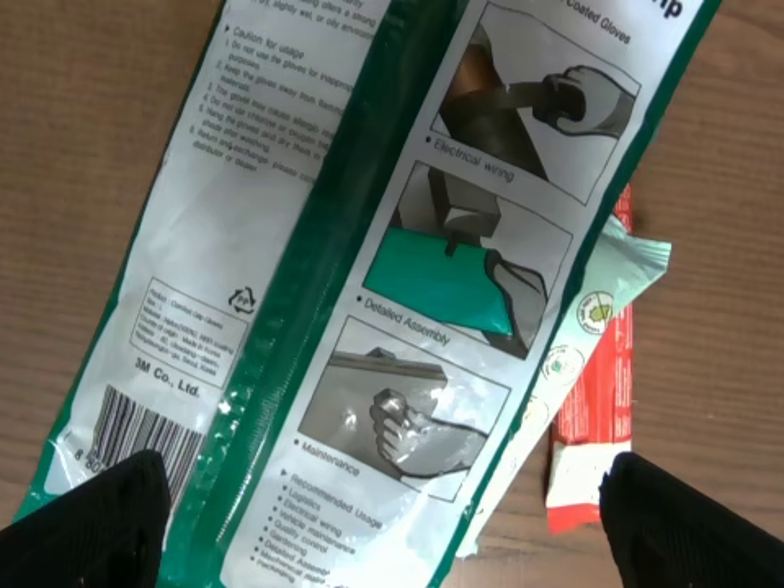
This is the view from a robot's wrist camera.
the packet near x=267, y=335 L-R distance from jaws:
3.3 centimeters to the left
side shift to align with the barcode near x=133, y=430:
7.7 centimeters to the left
the barcode near x=133, y=430 ahead of fingertips along the tool axis:
5.9 centimeters
the packet near x=267, y=335 camera distance:
15.6 centimeters
